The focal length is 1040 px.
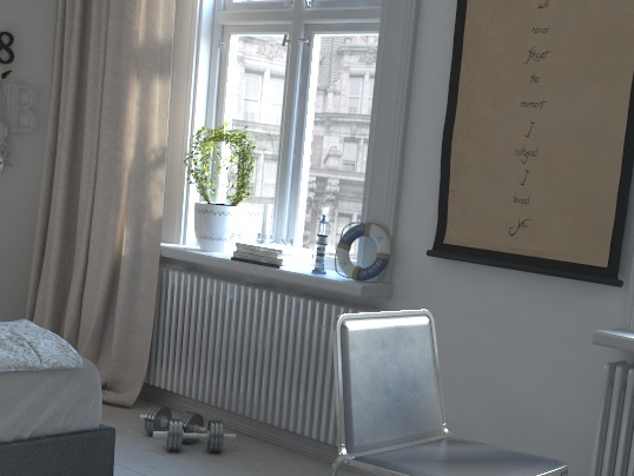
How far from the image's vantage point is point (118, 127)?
471cm

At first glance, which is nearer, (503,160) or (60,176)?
(503,160)

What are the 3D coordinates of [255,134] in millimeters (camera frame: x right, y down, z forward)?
(-272, -453, 4725)

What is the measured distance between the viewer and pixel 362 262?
4081mm

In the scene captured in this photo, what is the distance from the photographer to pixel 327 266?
14.3 ft

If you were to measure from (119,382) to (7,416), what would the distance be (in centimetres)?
189

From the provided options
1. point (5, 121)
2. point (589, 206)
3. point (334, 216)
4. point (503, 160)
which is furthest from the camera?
point (5, 121)

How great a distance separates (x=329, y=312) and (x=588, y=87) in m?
1.31

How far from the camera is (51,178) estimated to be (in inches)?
202

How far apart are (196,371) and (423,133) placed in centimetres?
150

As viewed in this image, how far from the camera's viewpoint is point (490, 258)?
12.0 ft

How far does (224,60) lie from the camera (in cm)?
483

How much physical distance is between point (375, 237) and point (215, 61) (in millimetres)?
1330

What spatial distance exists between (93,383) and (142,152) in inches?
67.8

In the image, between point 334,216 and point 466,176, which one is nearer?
point 466,176

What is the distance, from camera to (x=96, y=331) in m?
4.78

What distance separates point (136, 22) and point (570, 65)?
207 centimetres

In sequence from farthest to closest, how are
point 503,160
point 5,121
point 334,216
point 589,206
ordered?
point 5,121
point 334,216
point 503,160
point 589,206

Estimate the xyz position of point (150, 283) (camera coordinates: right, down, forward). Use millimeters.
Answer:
(-741, 205, 4711)

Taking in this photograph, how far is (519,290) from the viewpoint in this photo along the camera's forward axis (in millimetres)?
3613

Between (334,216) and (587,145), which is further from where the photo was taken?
(334,216)

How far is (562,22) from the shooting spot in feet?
11.4

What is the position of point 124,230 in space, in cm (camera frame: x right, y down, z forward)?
(-85, -3, 472)
